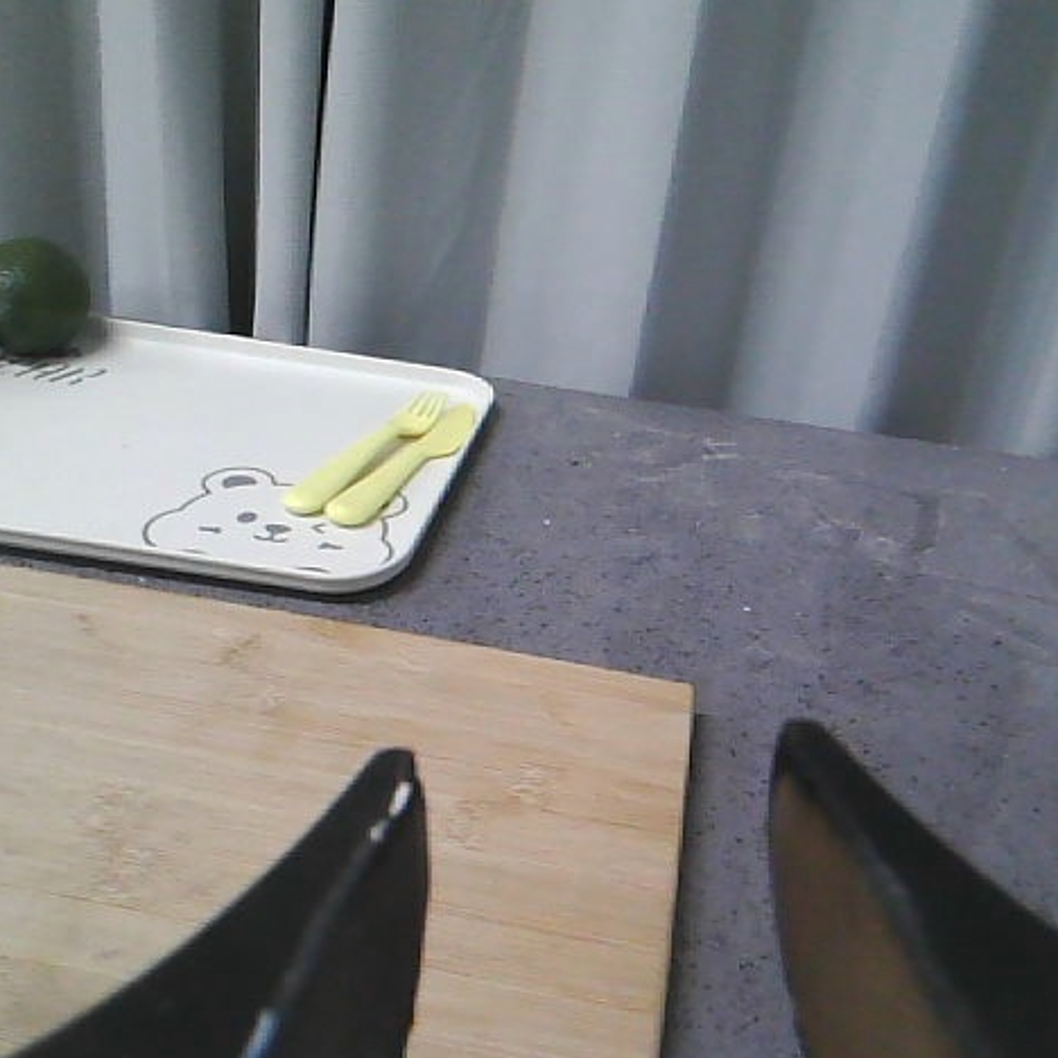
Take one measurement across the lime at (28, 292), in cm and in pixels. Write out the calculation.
Real size ~ 6.8 cm
Edges: (28, 238), (28, 353)
Apparent size = 353 - 238 = 115 px
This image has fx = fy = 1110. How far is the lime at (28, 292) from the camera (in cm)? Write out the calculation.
Depth = focal length * real size / apparent size = 1110 * 6.8 / 115 = 65.6 cm
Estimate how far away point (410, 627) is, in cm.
47.7
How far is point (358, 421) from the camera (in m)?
0.65
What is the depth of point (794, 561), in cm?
56.7
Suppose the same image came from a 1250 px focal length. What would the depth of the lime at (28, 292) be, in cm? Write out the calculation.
Depth = focal length * real size / apparent size = 1250 * 6.8 / 115 = 73.9 cm
